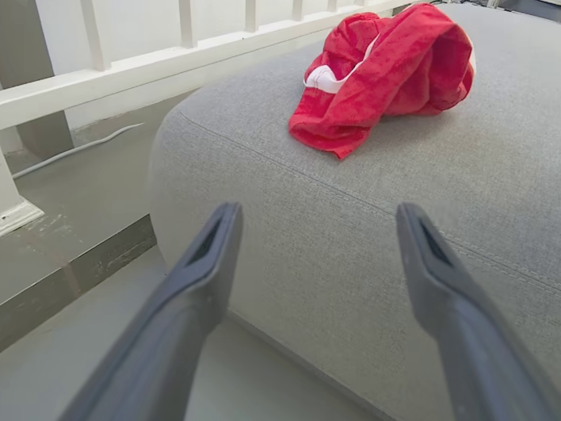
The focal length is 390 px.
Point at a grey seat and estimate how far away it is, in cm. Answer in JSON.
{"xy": [522, 168], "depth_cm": 35.1}
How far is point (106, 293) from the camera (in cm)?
59.0
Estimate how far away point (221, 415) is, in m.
0.472
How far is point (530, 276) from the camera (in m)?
0.289
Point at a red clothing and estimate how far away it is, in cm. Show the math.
Pixel: (391, 69)
Endpoints: (294, 112), (463, 31)
Span in pixels = sqrt((463 - 294)^2 + (112 - 31)^2) = 187 px
Real span ≈ 16.9 cm
Distance = focal length * real span / span in pixels = 390 * 16.9 / 187 = 35.2 cm
